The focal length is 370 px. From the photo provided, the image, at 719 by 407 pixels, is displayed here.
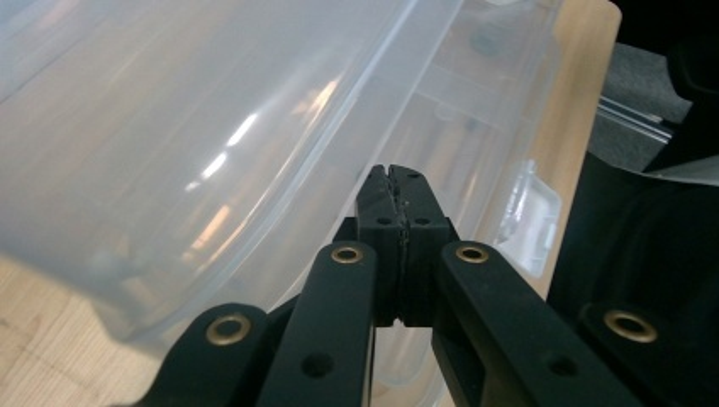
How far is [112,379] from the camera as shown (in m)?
0.265

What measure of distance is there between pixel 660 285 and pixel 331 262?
0.323 metres

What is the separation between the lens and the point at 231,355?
5.4cm

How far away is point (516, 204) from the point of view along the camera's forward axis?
236mm

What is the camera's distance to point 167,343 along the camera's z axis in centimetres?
27.5

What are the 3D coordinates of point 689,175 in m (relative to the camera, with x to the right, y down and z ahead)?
(0.346, -0.030, 0.383)

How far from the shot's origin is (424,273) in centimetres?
8.8

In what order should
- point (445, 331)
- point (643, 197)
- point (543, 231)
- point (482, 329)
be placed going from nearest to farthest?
1. point (482, 329)
2. point (445, 331)
3. point (543, 231)
4. point (643, 197)

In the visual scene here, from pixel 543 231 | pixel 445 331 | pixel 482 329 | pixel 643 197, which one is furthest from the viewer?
pixel 643 197

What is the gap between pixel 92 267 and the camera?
0.284 meters

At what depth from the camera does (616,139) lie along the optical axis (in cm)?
119.4

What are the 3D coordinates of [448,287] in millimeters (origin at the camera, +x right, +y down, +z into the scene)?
(18, 17, 74)

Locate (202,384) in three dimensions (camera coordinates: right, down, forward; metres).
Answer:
(-0.021, 0.025, 0.050)

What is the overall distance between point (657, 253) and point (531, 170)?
0.161 m

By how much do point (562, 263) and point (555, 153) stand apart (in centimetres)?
11.3

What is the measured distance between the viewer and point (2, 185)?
0.930 feet

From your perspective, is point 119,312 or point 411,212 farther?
point 119,312

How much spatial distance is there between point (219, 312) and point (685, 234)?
37.7cm

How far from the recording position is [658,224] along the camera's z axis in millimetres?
323

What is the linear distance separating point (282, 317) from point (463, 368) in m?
0.037

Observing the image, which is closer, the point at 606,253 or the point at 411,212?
the point at 411,212

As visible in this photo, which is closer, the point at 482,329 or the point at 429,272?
the point at 482,329

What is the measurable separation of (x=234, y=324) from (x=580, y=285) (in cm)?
34.3
